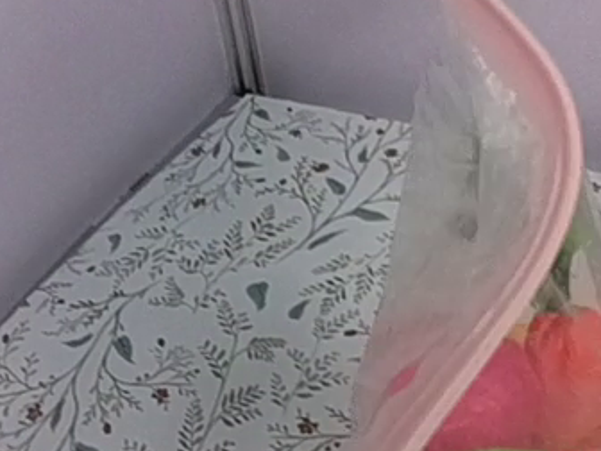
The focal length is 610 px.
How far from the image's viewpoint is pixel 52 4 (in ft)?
1.644

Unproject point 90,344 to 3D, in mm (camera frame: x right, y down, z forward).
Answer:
(-174, 97, 478)

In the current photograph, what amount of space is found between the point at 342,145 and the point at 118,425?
365mm

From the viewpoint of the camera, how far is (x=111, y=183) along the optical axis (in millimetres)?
625

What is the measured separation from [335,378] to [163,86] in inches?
15.67

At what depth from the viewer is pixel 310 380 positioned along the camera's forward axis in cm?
42.9

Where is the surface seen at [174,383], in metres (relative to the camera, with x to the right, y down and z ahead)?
(-0.095, 0.118, 0.439)

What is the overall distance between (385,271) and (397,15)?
12.01 inches

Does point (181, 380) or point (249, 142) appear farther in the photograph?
point (249, 142)

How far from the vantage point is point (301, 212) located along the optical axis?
567 millimetres

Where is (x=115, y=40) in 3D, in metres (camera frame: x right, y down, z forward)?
(-0.186, -0.189, 0.583)

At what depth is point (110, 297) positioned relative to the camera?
515 millimetres

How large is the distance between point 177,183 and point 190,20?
200 millimetres

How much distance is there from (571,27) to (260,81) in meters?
0.403

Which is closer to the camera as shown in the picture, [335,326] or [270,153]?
[335,326]

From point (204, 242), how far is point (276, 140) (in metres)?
0.167

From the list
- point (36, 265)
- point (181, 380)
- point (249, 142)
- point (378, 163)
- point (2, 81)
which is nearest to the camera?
point (181, 380)

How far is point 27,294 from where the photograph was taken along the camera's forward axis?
0.552m

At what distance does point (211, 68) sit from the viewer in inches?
28.76

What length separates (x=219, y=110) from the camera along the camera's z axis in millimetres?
749

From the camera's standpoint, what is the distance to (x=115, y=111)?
608 millimetres

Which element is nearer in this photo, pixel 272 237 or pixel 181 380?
pixel 181 380

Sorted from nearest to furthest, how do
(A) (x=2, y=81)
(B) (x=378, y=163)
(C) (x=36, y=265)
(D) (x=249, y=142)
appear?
1. (A) (x=2, y=81)
2. (C) (x=36, y=265)
3. (B) (x=378, y=163)
4. (D) (x=249, y=142)
